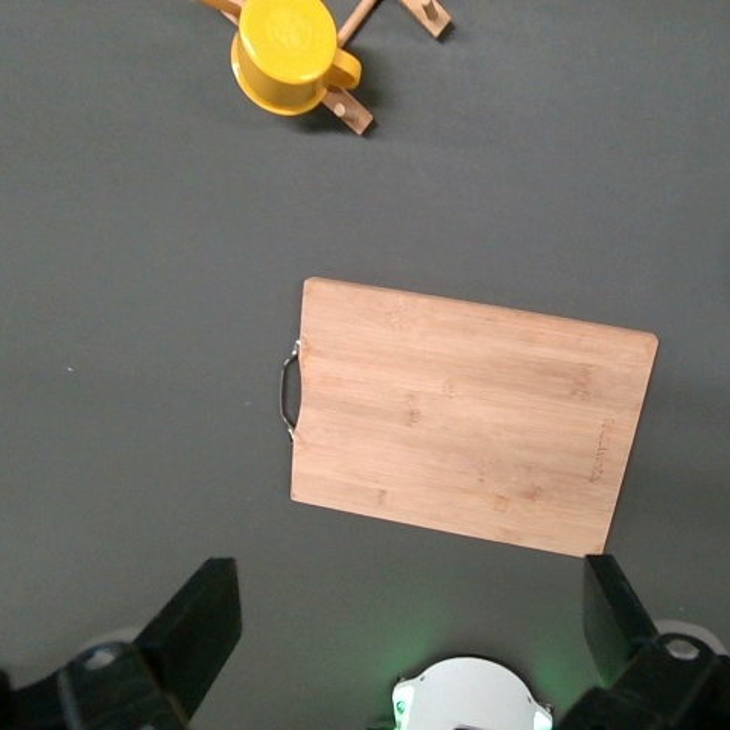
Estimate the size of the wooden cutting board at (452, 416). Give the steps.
Physical size ≈ 32.4 cm
Endpoints: (302, 390), (630, 447)
Apparent size = √((630 − 302)² + (447 − 390)²) = 333 px
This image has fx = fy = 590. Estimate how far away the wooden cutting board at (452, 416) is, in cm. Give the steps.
Depth = focal length × physical size / apparent size = 590 × 32.4 / 333 = 57.4 cm
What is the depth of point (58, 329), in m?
0.61
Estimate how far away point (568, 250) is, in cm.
52.9
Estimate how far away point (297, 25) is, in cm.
40.9
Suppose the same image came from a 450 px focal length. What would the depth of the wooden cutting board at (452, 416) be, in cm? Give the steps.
Depth = focal length × physical size / apparent size = 450 × 32.4 / 333 = 43.8 cm
